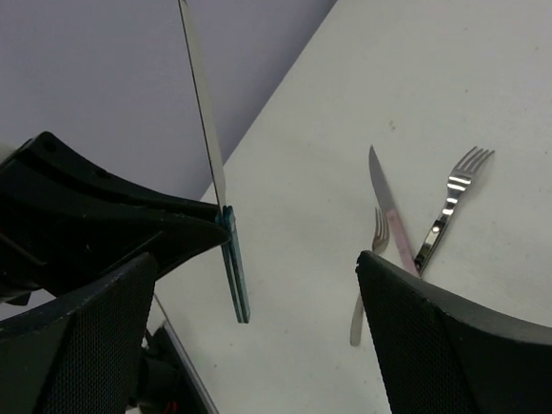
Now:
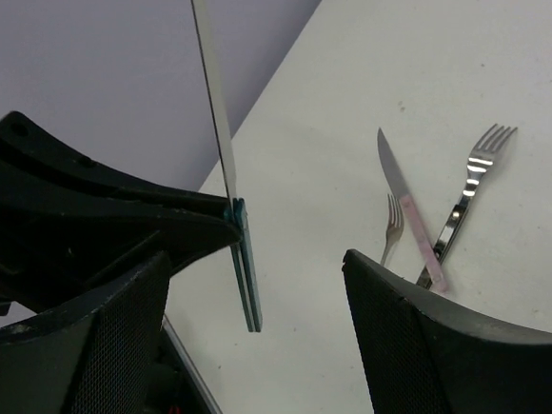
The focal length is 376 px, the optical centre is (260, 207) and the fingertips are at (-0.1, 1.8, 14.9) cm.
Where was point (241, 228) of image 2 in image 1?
[229, 230]
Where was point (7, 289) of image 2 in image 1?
[37, 278]
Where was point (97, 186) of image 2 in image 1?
[112, 193]
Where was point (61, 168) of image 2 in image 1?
[82, 179]
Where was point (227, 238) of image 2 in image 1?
[218, 238]
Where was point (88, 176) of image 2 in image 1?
[105, 185]
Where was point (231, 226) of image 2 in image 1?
[221, 229]
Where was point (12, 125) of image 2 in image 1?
[44, 143]
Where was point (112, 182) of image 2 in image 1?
[124, 190]
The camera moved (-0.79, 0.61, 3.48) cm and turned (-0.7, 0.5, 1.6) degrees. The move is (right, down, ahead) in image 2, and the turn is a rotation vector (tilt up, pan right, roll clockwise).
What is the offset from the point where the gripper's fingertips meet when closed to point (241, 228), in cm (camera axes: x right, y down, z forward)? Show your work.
Match in image 1: (229, 230)
Lens distortion: too large to triangulate
Depth ≈ 18.0 cm
Right of the camera = (x - centre x) × depth / focal length = (241 - 260) × 18.0 / 376 = -0.9 cm
Down from the camera = (y - centre y) × depth / focal length = (228 - 207) × 18.0 / 376 = 1.0 cm
Offset = (right, down, depth) - fingertips = (-0.9, 1.0, 18.0) - (-0.1, 1.8, 14.9) = (-0.8, -0.8, 3.1) cm
Between the fingers? no
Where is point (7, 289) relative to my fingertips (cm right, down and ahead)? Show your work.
Match in image 1: (37, 278)
Lens distortion: small
Corrected for the turn = (37, 278) rotated by (0.7, -0.5, -1.6) degrees = (35, 280)
Disparity in x = 35 - 7 = 28 px
Pixels from centre = 35 - 260 = -225 px
Depth = (focal length × move right - pixels from centre × move ahead) / disparity = (376 × (-0.79) - (-225) × 3.48) / 28 = (-297.04 - (-783)) / 28 = 485.96 / 28 = 17.4 cm
Right of the camera ≈ -11.9 cm
Down from the camera ≈ 3.9 cm
Offset = (right, down, depth) - fingertips = (-11.9, 3.9, 17.4) - (-0.1, 1.8, 14.9) = (-11.8, 2.1, 2.5) cm
Between the fingers? no
